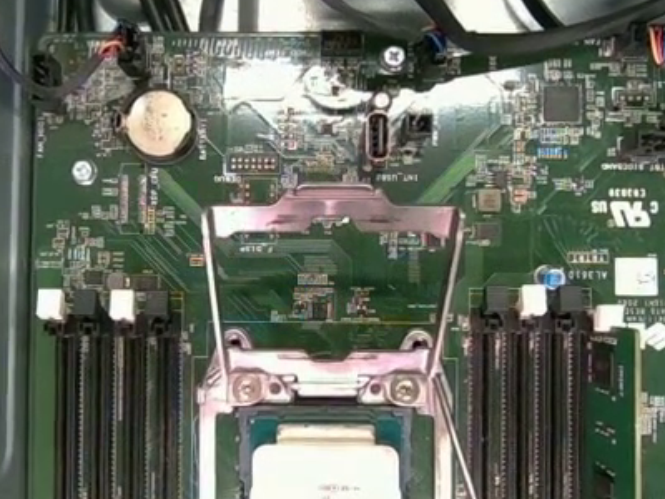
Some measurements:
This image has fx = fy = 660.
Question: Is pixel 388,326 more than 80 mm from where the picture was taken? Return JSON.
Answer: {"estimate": true}

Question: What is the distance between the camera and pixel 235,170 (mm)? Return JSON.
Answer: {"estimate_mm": 201}

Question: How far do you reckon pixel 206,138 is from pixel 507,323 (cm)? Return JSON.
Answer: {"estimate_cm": 10.6}

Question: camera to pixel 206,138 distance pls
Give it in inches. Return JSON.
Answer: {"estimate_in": 7.9}

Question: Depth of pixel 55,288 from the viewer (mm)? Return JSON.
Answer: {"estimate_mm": 180}

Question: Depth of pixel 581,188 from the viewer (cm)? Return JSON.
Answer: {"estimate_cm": 20.4}

